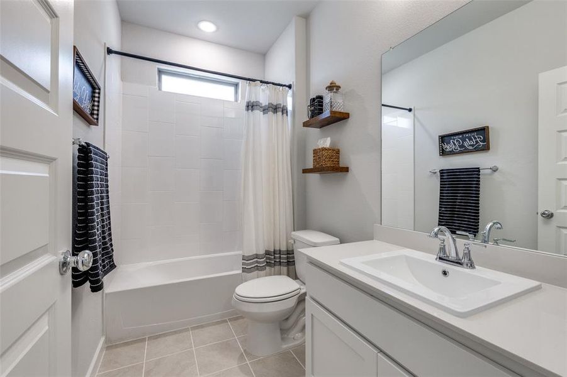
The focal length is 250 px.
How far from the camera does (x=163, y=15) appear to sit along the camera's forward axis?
7.55 feet

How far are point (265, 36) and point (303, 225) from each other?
2001 millimetres

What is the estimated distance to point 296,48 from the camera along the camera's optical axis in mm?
2305

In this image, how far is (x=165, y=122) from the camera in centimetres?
250

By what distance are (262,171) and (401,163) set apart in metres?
1.14

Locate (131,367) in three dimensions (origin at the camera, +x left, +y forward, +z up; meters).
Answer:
(0.97, 1.59, -1.14)

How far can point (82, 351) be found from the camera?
133 centimetres

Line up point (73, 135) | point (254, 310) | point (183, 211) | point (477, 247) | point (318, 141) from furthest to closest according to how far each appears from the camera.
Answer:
point (183, 211), point (318, 141), point (254, 310), point (73, 135), point (477, 247)

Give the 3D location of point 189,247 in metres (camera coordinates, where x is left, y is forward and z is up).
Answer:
(0.97, 2.59, -0.61)

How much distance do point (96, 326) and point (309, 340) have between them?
1391 mm

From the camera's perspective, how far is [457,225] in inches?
45.1

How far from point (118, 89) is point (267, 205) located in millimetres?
1723

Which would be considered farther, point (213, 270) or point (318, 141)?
point (213, 270)

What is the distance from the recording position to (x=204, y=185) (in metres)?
2.66

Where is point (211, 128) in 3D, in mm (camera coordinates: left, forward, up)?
(767, 2676, 643)

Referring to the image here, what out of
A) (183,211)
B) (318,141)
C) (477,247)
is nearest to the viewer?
(477,247)

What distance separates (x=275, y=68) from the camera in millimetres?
2738

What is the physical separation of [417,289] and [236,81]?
281 cm

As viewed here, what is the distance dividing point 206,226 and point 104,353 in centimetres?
126

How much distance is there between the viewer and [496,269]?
0.98 m

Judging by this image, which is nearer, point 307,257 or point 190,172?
point 307,257

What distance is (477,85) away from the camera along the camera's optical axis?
106 cm

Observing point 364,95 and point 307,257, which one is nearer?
point 307,257
